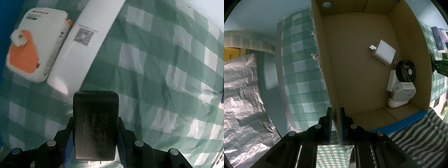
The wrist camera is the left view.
range to the black charger at (96, 126):
99 mm
the black charger at (96, 126) width:
38 mm
